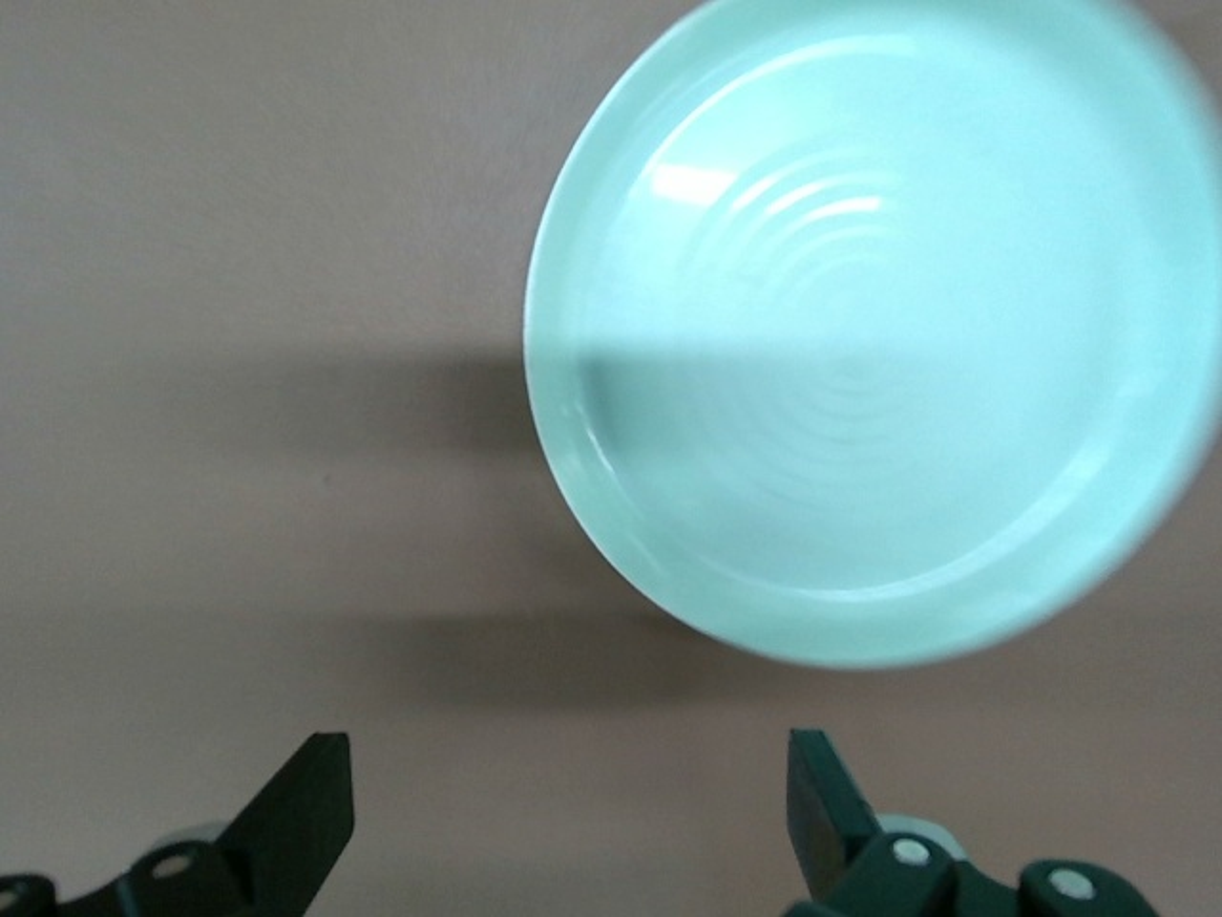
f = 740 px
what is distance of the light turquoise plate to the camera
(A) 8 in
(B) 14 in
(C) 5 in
A
